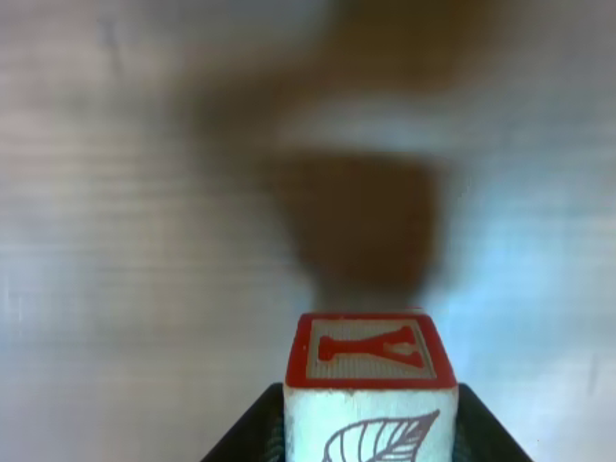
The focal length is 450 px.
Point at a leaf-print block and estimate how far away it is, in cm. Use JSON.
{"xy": [371, 393], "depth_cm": 7.3}
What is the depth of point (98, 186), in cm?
10.2
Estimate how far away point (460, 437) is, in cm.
7.6
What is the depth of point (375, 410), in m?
0.074
